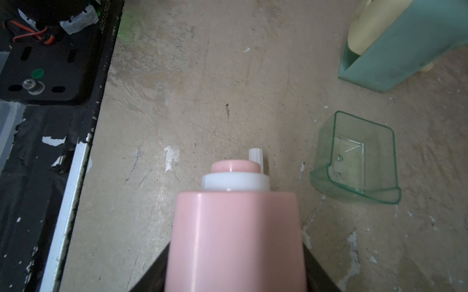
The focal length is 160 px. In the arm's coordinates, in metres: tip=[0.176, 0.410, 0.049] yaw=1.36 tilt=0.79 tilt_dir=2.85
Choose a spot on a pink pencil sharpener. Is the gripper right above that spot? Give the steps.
Pink pencil sharpener: pixel (235, 227)
Spot straight below the gripper: (233, 239)
Offset right in the picture: about -0.003 m
Offset up in the picture: about 0.011 m
Picture right, in the arm's axes = (cos(yaw), sin(yaw)) = (cos(1.36), sin(1.36)) = (0.209, 0.978)
Picture up, in the arm's axes = (-sin(yaw), cos(yaw)) = (-0.978, 0.209)
Move = offset right * picture right + offset up * picture up = -0.003 * (0.209, 0.978) + 0.011 * (-0.978, 0.209) = (-0.011, -0.001) m
Goal = tip + move = (0.176, 0.410) + (-0.011, -0.001) = (0.165, 0.409) m
Length of the move = sqrt((-0.011)^2 + (-0.001)^2) = 0.011 m
Lined up (within 0.02 m)? 0.011 < 0.02, so yes
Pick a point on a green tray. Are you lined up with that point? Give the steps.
Green tray: pixel (360, 161)
Spot straight below the gripper: (233, 239)
Offset right in the picture: about 0.124 m
Offset up in the picture: about 0.055 m
Picture right, in the arm's axes = (cos(yaw), sin(yaw)) = (cos(1.36), sin(1.36)) = (0.209, 0.978)
Picture up, in the arm's axes = (-sin(yaw), cos(yaw)) = (-0.978, 0.209)
Move = offset right * picture right + offset up * picture up = 0.124 * (0.209, 0.978) + 0.055 * (-0.978, 0.209) = (-0.028, 0.133) m
Goal = tip + move = (0.176, 0.410) + (-0.028, 0.133) = (0.148, 0.543) m
Length of the move = sqrt((-0.028)^2 + 0.133^2) = 0.136 m
Lined up (within 0.02 m)? 0.136 >= 0.02, so no
